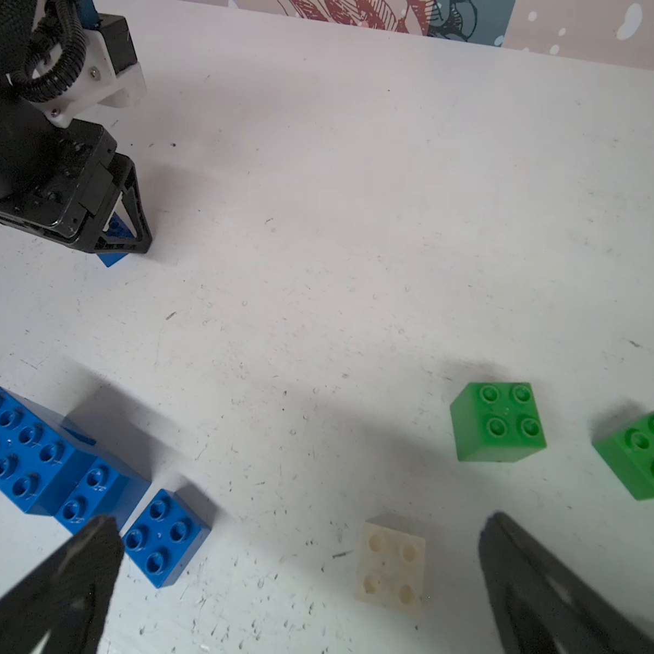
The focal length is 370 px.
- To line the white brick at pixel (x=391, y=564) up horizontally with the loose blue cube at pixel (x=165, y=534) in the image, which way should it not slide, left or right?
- right
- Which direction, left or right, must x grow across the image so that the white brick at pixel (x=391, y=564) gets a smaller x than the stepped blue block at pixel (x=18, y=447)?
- left
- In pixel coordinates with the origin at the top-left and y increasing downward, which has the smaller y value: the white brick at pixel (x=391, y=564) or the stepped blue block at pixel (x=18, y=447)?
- the stepped blue block
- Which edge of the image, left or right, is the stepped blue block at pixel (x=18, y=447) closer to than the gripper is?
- left
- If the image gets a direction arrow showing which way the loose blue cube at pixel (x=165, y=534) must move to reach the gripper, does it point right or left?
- right
